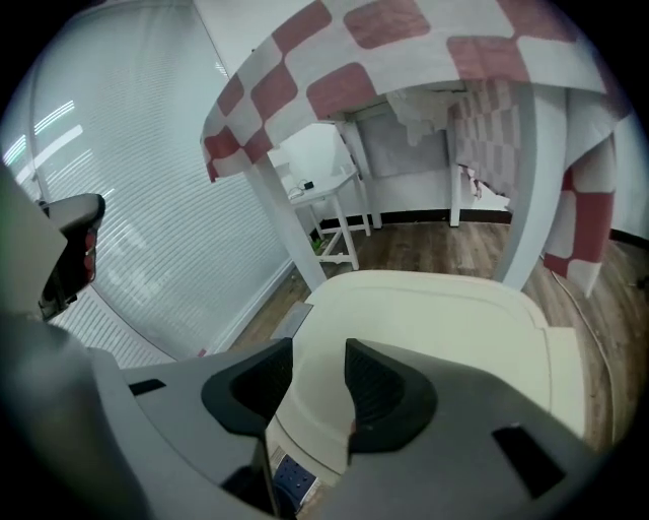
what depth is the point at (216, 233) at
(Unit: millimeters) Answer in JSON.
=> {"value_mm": 653}
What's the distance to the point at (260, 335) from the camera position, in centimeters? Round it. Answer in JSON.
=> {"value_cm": 70}
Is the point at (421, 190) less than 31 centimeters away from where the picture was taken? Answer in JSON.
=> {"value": false}
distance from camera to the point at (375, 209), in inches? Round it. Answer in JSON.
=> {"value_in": 38}
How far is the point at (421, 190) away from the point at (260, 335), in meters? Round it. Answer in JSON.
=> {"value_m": 1.21}
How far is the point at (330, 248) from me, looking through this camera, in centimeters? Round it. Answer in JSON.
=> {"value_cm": 93}
